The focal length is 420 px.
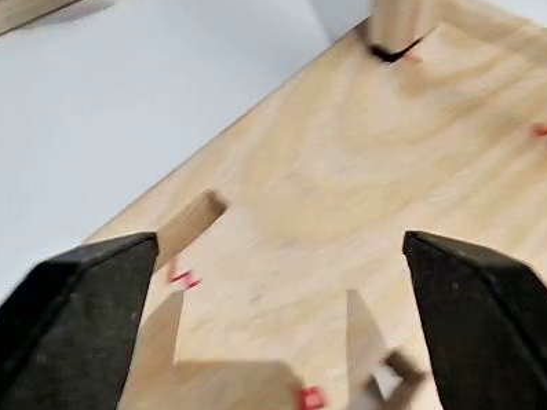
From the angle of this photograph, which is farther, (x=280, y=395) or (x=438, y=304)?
(x=280, y=395)

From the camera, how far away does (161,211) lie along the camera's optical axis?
153mm

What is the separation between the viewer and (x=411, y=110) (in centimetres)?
17.5

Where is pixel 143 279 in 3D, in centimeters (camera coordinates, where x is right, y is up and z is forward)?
(-3.0, -1.7, 9.6)

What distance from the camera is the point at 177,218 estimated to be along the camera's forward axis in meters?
0.152

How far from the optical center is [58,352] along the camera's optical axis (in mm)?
61

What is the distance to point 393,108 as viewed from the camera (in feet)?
0.576

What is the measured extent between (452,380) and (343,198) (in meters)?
0.084

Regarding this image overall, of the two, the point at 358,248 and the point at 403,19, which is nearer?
the point at 358,248

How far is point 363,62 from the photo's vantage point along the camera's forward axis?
0.192 m

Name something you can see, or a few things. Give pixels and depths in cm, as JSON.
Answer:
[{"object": "slotted seat board", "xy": [390, 167], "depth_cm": 16.0}]

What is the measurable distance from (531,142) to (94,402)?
0.170 metres

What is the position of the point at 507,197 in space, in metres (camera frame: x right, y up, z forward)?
(0.085, 0.003, 0.151)

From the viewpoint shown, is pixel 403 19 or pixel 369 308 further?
pixel 403 19

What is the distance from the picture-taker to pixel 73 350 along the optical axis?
6.5 centimetres

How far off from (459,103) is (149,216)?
0.437 ft

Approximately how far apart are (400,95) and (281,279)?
0.321 ft

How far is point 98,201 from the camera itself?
0.184 meters
